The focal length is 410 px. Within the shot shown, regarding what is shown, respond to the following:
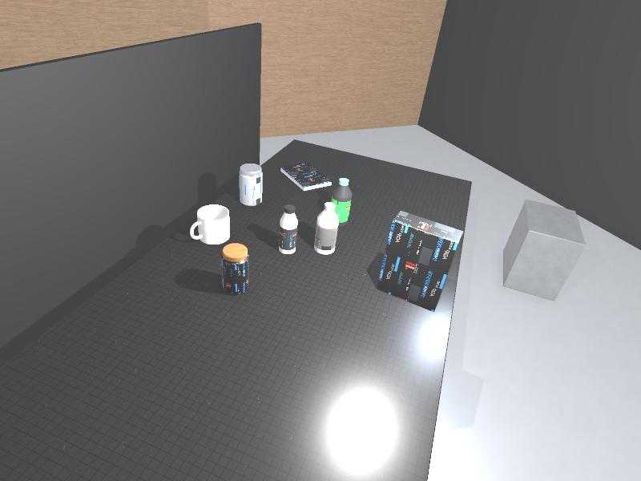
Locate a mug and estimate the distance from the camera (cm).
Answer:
(212,228), 118.1 cm

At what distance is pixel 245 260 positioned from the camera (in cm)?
100.2

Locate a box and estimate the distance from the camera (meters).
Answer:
[418, 260], 1.012 meters

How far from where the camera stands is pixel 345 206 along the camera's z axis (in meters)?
1.324

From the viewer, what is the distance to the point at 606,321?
2.078 meters

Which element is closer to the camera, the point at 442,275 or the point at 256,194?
the point at 442,275

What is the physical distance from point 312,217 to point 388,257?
16.26 inches

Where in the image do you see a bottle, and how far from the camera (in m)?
(326,230), 1.178 m

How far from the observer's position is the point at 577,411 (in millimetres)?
1621

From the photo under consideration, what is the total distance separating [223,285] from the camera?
1047mm

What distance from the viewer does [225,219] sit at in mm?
1189

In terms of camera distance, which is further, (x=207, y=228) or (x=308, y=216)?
(x=308, y=216)

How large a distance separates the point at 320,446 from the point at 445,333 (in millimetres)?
430

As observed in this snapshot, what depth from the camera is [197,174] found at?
1.610 m

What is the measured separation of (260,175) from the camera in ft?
4.479

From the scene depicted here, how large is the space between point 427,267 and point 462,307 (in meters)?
1.174

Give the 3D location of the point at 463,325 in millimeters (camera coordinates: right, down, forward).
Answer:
(681, 406, 1953)

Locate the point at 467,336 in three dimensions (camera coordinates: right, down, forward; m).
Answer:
(0.681, 0.443, 1.899)

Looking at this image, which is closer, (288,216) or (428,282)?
(428,282)

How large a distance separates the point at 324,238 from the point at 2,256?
790mm
